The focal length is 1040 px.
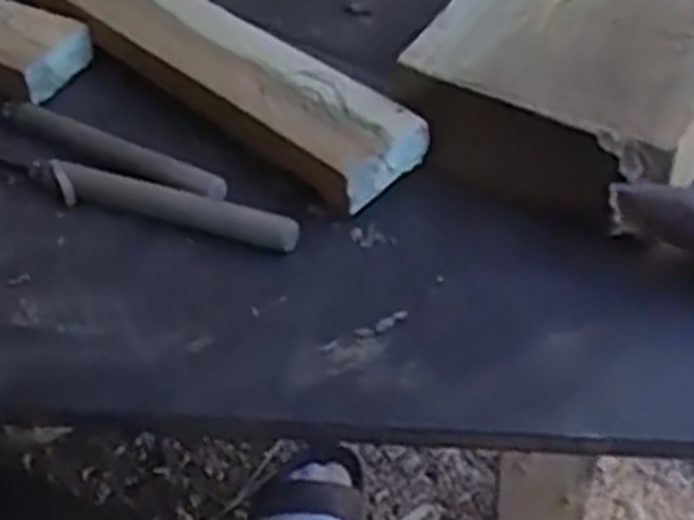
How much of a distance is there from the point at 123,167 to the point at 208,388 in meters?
0.108

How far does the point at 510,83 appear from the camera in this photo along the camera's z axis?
0.359 meters

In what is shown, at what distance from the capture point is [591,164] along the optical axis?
1.146 ft

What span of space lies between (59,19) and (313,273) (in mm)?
181

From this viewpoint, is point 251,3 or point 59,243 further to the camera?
point 251,3

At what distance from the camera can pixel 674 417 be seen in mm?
313

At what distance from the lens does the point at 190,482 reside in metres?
1.178

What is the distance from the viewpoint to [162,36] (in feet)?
1.444

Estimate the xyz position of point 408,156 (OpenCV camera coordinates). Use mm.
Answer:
(22, -37, 375)

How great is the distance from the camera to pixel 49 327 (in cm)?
34.4

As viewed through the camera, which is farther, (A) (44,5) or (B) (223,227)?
(A) (44,5)

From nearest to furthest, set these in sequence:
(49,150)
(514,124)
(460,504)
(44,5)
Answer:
(514,124) < (49,150) < (44,5) < (460,504)

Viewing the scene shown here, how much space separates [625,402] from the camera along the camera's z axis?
0.318m

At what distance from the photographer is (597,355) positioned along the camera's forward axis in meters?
0.333

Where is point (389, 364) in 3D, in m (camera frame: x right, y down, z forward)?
(0.013, 0.033, 0.329)

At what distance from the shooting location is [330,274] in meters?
0.358

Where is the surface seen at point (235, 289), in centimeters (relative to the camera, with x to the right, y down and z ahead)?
(-3.8, 1.0, 35.5)

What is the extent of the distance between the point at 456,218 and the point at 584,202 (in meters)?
0.046

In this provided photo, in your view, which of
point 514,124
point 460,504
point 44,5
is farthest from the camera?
point 460,504

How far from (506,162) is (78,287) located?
0.512ft

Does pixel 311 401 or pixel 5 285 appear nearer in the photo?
pixel 311 401

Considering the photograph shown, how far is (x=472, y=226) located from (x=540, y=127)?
1.70 inches

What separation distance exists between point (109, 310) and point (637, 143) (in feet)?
0.603
